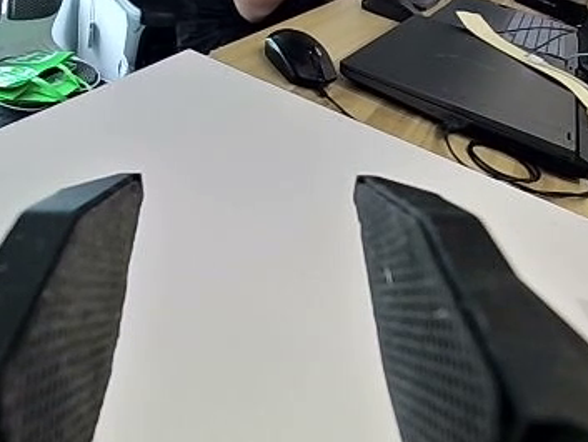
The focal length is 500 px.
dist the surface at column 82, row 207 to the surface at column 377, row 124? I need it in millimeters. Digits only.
481

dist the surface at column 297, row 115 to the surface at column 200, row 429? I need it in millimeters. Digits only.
328

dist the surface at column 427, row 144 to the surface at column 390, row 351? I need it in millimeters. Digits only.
459

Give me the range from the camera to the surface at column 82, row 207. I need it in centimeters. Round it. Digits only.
7

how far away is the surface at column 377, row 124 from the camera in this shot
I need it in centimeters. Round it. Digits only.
53

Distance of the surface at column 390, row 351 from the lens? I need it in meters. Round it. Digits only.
0.09

